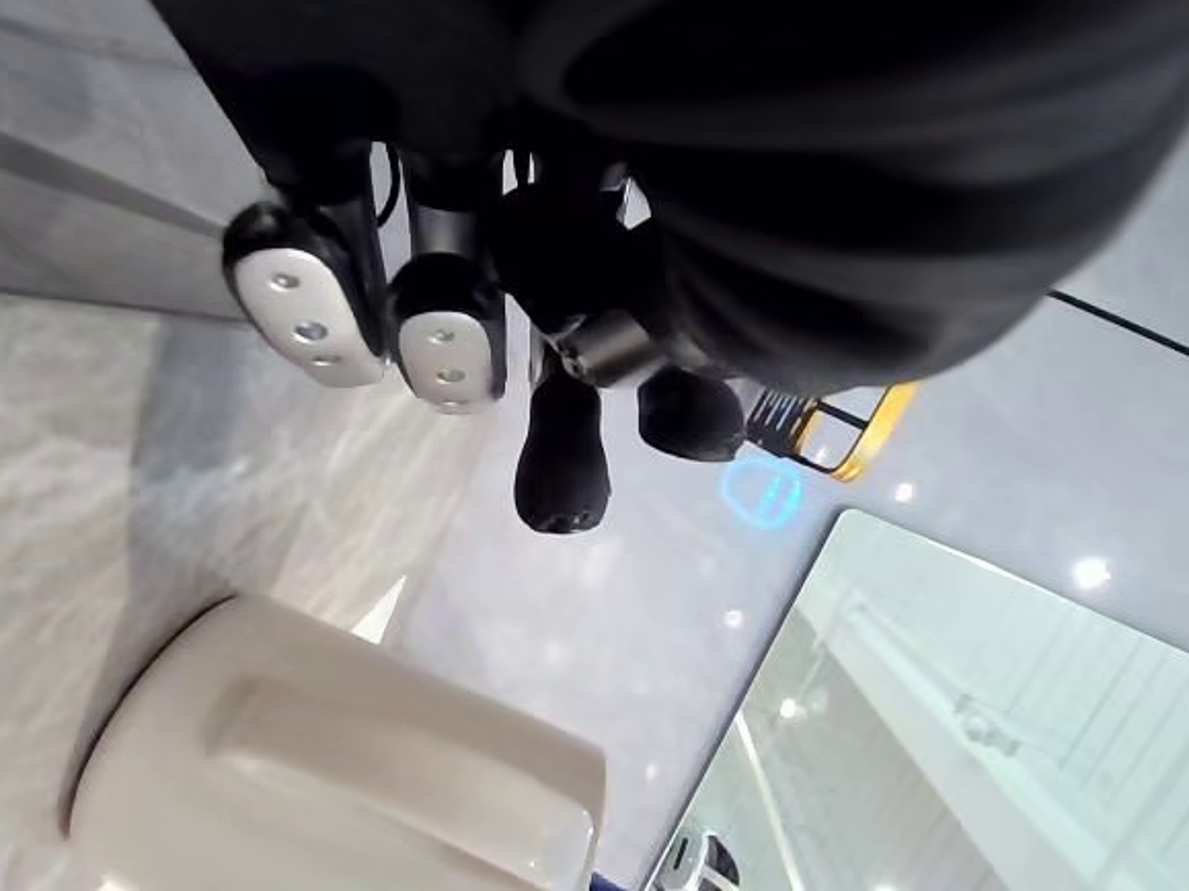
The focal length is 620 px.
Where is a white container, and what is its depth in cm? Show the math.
Location: (276, 758)
Edge pixels: (99, 744), (584, 744)
Apparent size = 584 − 99 = 485 px
True size ≈ 11.8 cm
Distance from the camera = focal length × true size ÷ apparent size = 620 × 11.8 ÷ 485 = 15.1 cm
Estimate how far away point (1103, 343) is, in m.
0.459
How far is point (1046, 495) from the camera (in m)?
0.477
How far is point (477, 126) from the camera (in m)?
0.069
